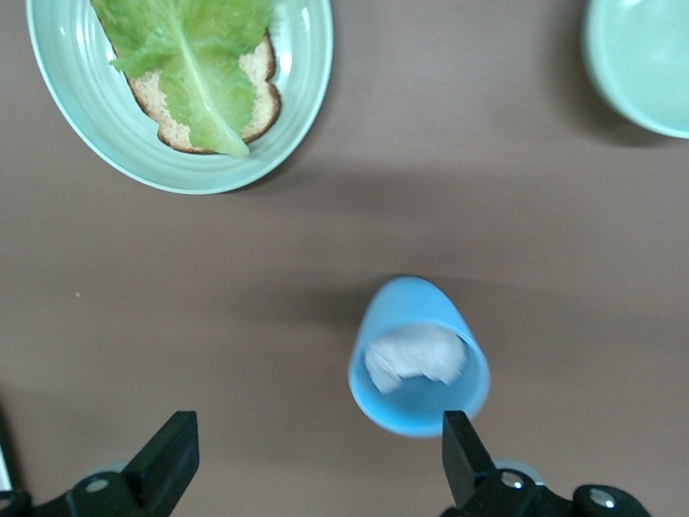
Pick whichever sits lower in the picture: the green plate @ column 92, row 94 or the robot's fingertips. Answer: The robot's fingertips are lower in the picture.
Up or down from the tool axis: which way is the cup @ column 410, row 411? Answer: In gripper coordinates, the vertical direction toward the cup @ column 410, row 411 is down.
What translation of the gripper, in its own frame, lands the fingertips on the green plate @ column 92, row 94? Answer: Shift 172 mm to the left, 170 mm up and 144 mm forward.
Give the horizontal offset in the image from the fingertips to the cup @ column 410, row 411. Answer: It comes to 52 mm to the right.
